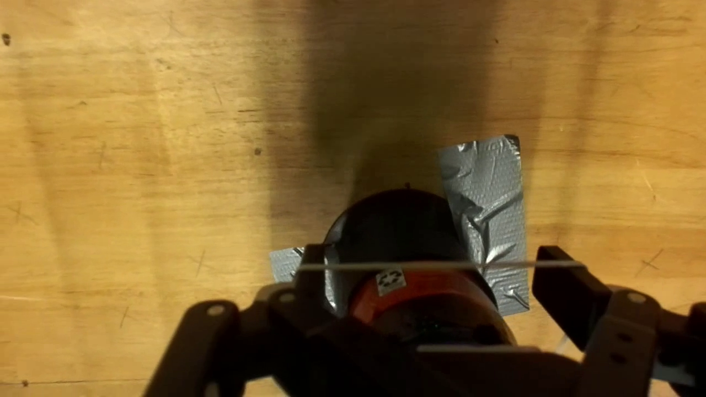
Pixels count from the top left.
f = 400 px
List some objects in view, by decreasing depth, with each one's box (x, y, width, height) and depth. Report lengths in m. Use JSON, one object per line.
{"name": "silver duct tape", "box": [269, 247, 67, 65], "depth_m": 0.264}
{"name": "silver duct tape", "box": [439, 136, 90, 179], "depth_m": 0.252}
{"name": "black and red round object", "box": [325, 189, 189, 156], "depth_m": 0.162}

